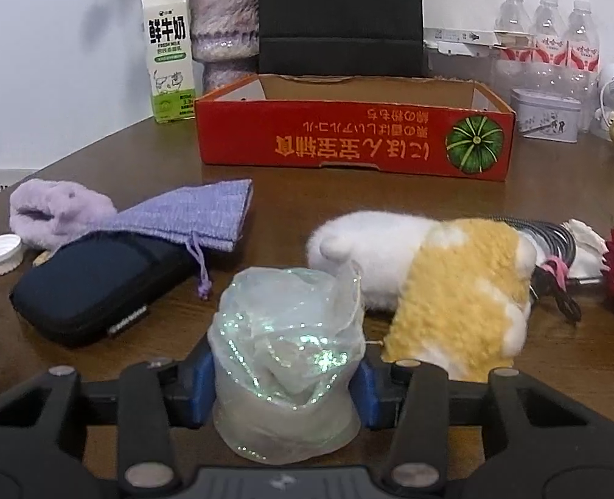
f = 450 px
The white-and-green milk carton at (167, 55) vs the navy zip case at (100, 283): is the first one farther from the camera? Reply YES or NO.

YES

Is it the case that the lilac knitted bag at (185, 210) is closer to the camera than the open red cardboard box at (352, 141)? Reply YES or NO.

YES

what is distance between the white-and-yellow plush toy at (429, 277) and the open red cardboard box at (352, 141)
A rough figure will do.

Approximately 272 millimeters

